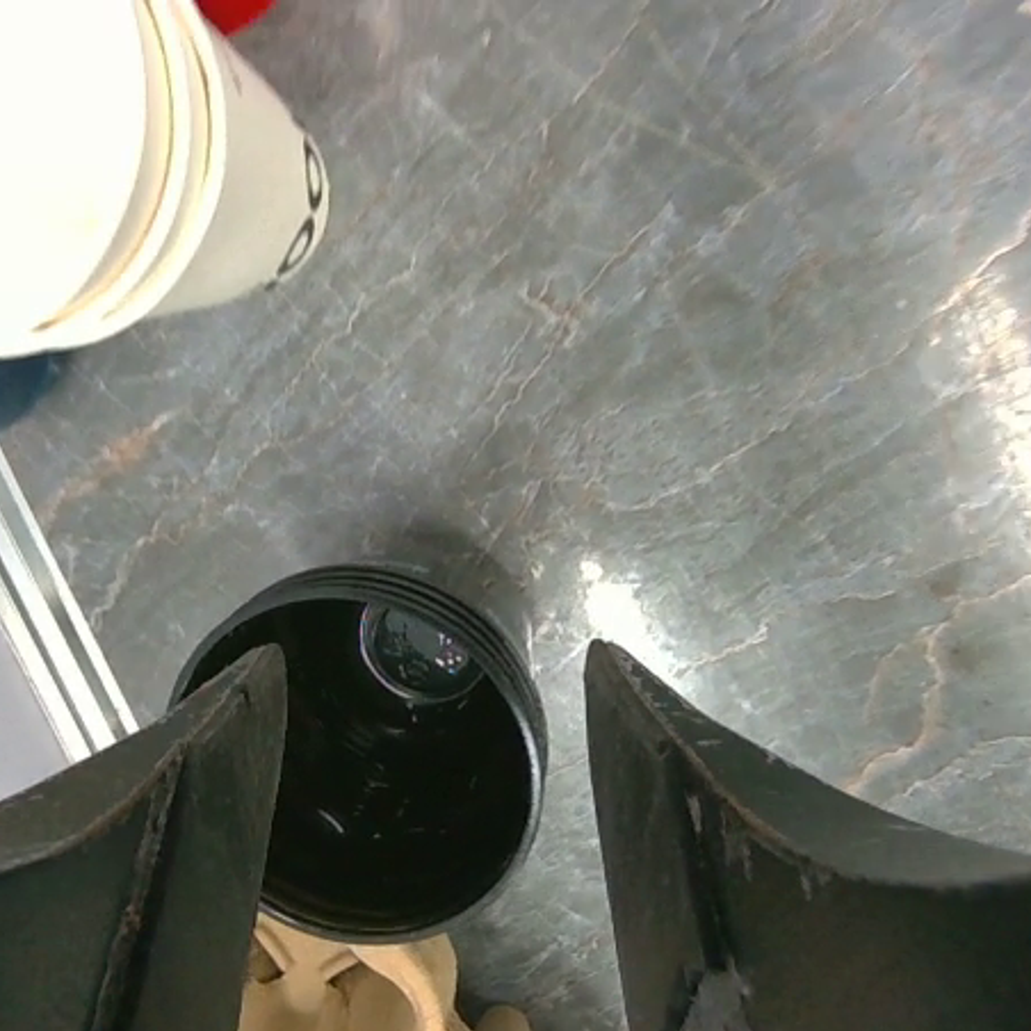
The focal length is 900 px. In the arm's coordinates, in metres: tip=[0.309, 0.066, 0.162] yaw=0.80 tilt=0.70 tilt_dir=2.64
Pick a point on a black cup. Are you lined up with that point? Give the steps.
Black cup: pixel (409, 804)
Spot straight below the gripper: (542, 511)
Error right in the picture ≈ -0.029 m
Error up in the picture ≈ -0.074 m
Picture right, in the arm's axes = (cos(yaw), sin(yaw)) = (cos(0.80), sin(0.80)) = (0.697, 0.717)
Picture up, in the arm's axes = (-sin(yaw), cos(yaw)) = (-0.717, 0.697)
Move = error right × picture right + error up × picture up = -0.029 × (0.697, 0.717) + (-0.074) × (-0.717, 0.697) = (0.033, -0.072) m
Target = tip + move = (0.309, 0.066) + (0.033, -0.072) = (0.342, -0.006) m
Length of the move = √(0.033² + (-0.072)²) = 0.079 m
Lined up (within 0.02 m)? 0.079 ≥ 0.02, so no
